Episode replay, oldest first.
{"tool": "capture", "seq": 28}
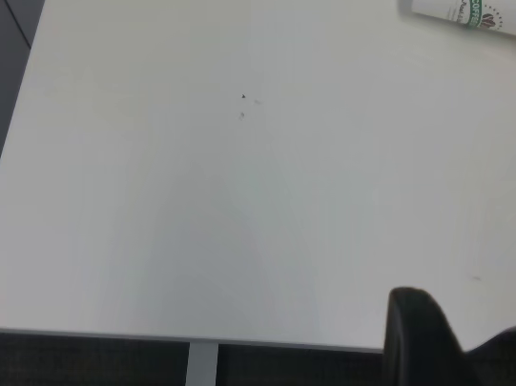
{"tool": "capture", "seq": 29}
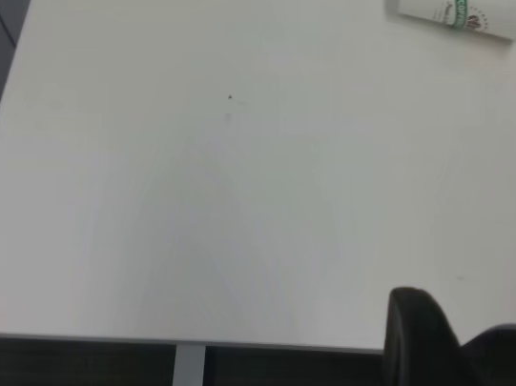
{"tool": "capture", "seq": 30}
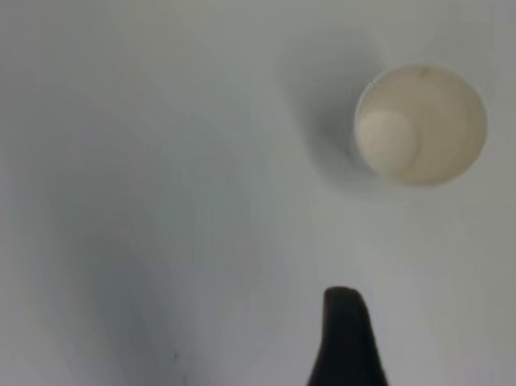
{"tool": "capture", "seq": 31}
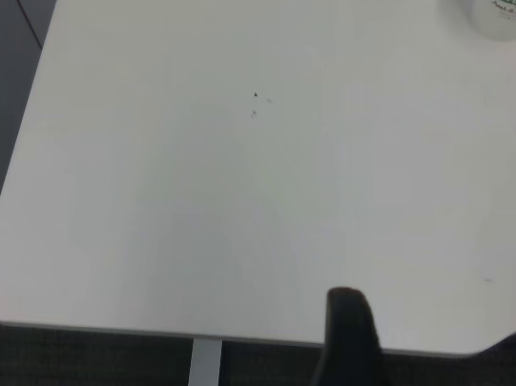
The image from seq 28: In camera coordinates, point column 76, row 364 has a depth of 123.5 cm.
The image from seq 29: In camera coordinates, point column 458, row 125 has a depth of 54.9 cm.
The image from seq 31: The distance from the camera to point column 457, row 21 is 60.4 cm.
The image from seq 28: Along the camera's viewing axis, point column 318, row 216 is 50.4 cm out.
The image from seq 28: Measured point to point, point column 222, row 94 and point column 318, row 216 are 15.5 cm apart.
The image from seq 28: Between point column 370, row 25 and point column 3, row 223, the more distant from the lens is point column 370, row 25.
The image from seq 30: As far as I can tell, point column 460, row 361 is 50.6 cm from the camera.
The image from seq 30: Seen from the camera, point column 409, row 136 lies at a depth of 51.5 cm.
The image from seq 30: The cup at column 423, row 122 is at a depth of 51.3 cm.
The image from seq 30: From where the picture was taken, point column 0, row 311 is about 50.0 cm away.
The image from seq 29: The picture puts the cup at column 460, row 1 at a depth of 56.1 cm.
